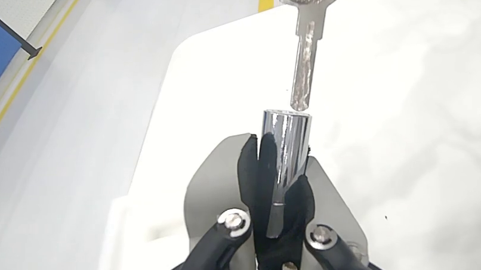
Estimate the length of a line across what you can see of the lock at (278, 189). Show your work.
Actual span ≈ 4.8 cm
Edge pixels: (273, 236), (288, 110)
Apparent span = √((288 − 273)² + (236 − 110)²) = 127 px
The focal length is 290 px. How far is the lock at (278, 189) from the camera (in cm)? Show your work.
Depth = focal length × actual span / apparent span = 290 × 4.8 / 127 = 11.0 cm
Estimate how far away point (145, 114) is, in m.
1.595
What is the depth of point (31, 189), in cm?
163.2
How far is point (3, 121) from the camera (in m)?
2.262
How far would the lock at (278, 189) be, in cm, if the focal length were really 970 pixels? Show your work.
Depth = focal length × actual span / apparent span = 970 × 4.8 / 127 = 36.7 cm
